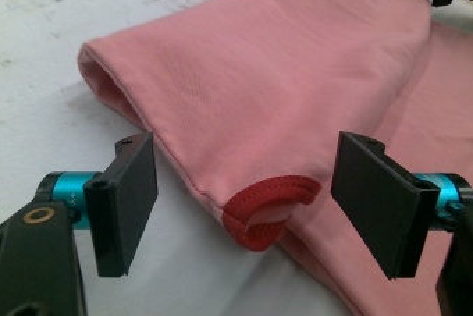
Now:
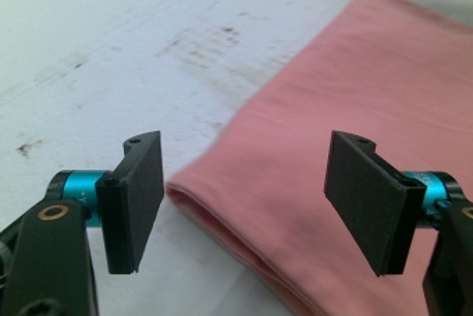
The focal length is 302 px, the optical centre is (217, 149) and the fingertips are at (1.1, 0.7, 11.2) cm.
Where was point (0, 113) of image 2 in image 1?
out of view
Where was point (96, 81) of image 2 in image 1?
[77, 16]
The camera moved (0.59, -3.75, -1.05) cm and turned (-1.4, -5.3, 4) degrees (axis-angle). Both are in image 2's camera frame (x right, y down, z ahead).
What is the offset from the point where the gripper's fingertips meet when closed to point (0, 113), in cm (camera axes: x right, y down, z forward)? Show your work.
Match in image 1: out of view, so can't triangulate
Depth ≈ 18.3 cm
Right of the camera ≈ -13.3 cm
Down from the camera ≈ -2.2 cm
From the fingertips = (right, down, depth) - fingertips = (-13.3, -2.2, 18.3) - (1.1, 0.7, 11.2) = (-14.4, -2.9, 7.1) cm
If I closed now, would that point be between the fingertips? no
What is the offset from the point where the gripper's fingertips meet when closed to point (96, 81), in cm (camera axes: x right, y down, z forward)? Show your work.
Match in image 1: (77, 16)
Lens distortion: small
Corrected for the turn = (77, 16) rotated by (1.4, 5.3, -4) degrees = (100, 21)
Shift in y = 21 - 81 = -60 px
Pixels from centre = 21 - 149 = -128 px
Depth = (focal length * move down - pixels from centre * move ahead) / shift = (302 * (-3.75) - (-128) * (-1.05)) / (-60) = (-1132.5 - 134.4) / (-60) = -1266.9 / (-60) = 21.1 cm
Right of the camera = (x - centre x) * depth / focal length = (96 - 217) * 21.1 / 302 = -8.5 cm
Down from the camera = (y - centre y) * depth / focal length = (81 - 149) * 21.1 / 302 = -4.8 cm
From the fingertips = (right, down, depth) - fingertips = (-8.5, -4.8, 21.1) - (1.1, 0.7, 11.2) = (-9.6, -5.5, 9.9) cm
If I closed now, would that point be between the fingertips? no
